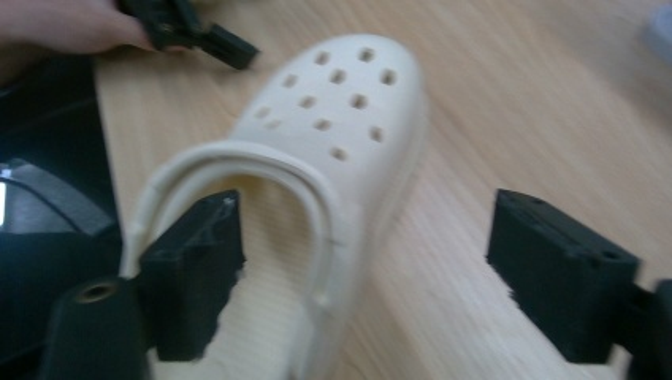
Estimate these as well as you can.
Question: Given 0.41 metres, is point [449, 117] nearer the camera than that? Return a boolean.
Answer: true

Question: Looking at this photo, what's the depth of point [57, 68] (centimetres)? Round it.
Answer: 32

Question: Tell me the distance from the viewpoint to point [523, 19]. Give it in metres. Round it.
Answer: 0.27

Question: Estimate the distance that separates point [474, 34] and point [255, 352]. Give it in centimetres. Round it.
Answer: 27

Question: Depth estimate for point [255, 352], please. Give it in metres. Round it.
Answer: 0.18

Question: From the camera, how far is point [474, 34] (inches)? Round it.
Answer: 11

